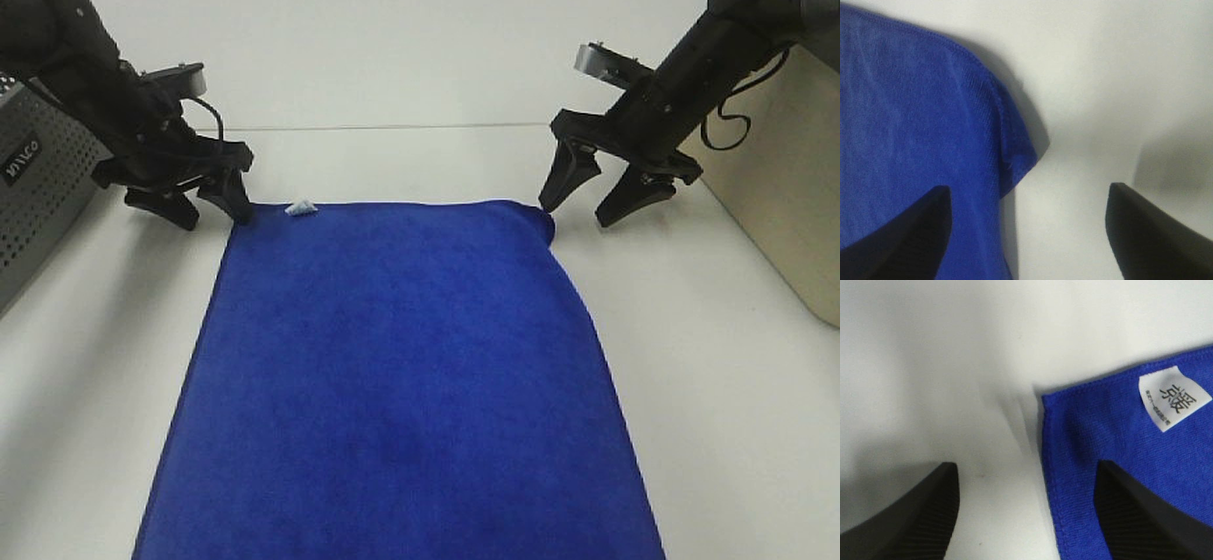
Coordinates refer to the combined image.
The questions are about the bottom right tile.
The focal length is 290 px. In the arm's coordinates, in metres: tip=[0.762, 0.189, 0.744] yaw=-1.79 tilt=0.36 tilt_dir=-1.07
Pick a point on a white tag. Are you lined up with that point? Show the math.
White tag: at (1173, 398)
Spot straight below the gripper: (1015, 470)
Error right in the image ≈ 0.074 m
Error up in the image ≈ 0.035 m
Image right, in the arm's axes = (cos(yaw), sin(yaw)) = (cos(-1.79), sin(-1.79)) = (-0.217, -0.976)
Image up, in the arm's axes = (-sin(yaw), cos(yaw)) = (0.976, -0.217)
Move = error right · image right + error up · image up = 0.074 · (-0.217, -0.976) + 0.035 · (0.976, -0.217) = (0.018, -0.080) m
Target = tip + move = (0.762, 0.189) + (0.018, -0.080) = (0.780, 0.109) m
Distance to move = √(0.018² + (-0.080)²) = 0.082 m
Lined up (within 0.02 m)? 0.082 ≥ 0.02, so no
